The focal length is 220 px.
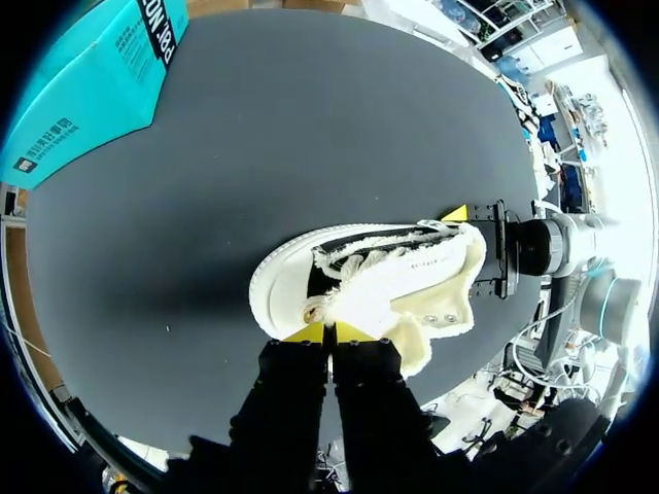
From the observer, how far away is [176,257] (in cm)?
17.1

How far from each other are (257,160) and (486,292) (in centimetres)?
31.6

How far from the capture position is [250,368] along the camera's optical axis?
0.623 ft

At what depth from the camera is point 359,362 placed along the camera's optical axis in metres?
0.075

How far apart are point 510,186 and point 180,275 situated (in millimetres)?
555

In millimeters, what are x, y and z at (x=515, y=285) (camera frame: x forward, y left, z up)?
(209, -246, -59)

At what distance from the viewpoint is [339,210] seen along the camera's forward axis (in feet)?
0.714

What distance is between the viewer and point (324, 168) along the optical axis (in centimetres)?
21.4

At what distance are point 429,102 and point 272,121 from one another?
0.790 ft

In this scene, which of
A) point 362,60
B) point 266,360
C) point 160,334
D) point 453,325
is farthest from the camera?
point 362,60

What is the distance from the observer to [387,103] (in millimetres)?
238

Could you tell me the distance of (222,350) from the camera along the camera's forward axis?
18.2 cm

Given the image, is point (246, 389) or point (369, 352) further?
point (246, 389)

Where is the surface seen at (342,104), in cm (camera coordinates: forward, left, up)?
(22.0, -1.3, 16.2)

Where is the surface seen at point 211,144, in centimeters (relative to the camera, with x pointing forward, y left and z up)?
(18.0, 12.1, 9.9)

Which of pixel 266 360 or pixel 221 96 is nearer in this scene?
pixel 266 360

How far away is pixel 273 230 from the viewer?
19.9 cm

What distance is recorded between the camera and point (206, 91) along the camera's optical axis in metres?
0.174

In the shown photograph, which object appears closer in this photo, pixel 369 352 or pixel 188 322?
pixel 369 352

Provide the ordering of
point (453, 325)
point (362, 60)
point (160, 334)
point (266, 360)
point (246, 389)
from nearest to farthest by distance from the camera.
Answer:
point (266, 360)
point (453, 325)
point (160, 334)
point (246, 389)
point (362, 60)

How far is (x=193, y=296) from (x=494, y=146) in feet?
1.768

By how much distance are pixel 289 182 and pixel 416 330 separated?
6.70 inches

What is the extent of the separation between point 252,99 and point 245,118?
28mm
